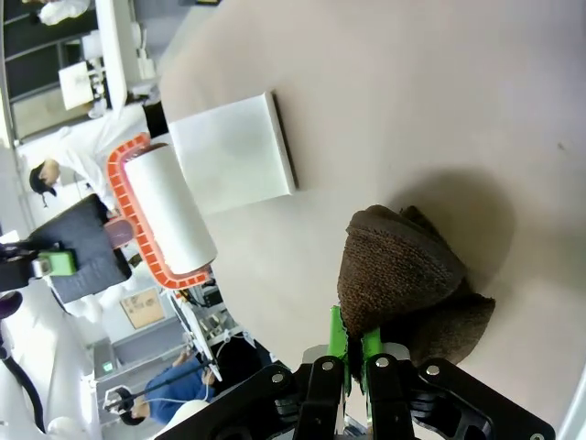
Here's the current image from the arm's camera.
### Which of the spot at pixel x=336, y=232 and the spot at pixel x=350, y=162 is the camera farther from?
spot at pixel x=336, y=232

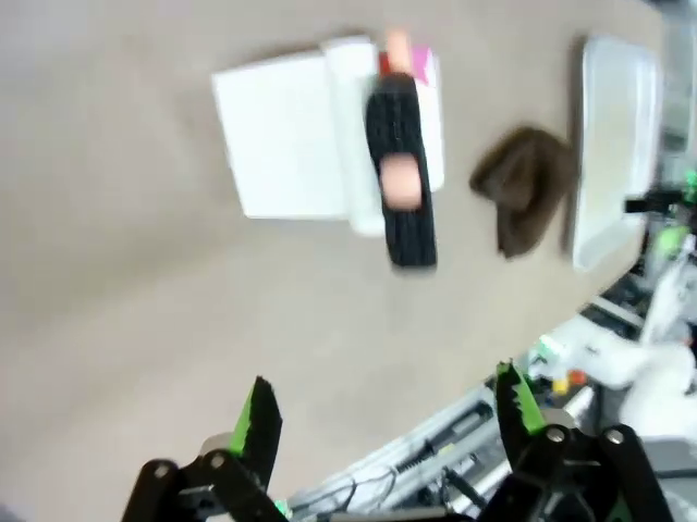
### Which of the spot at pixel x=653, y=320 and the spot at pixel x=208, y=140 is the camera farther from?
spot at pixel x=653, y=320

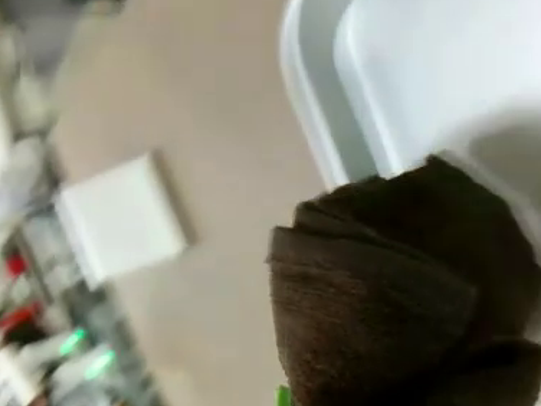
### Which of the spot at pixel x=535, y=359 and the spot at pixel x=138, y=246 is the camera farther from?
spot at pixel x=138, y=246

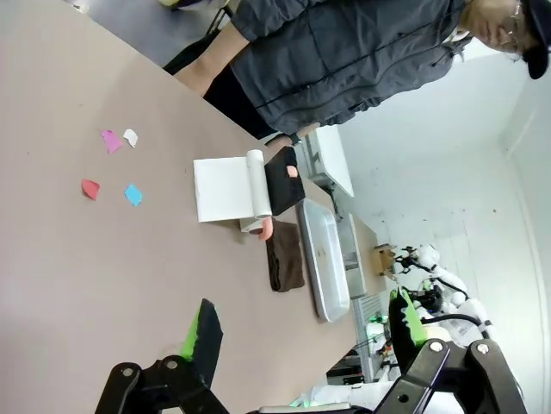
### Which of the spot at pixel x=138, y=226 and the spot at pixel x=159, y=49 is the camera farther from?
spot at pixel x=159, y=49

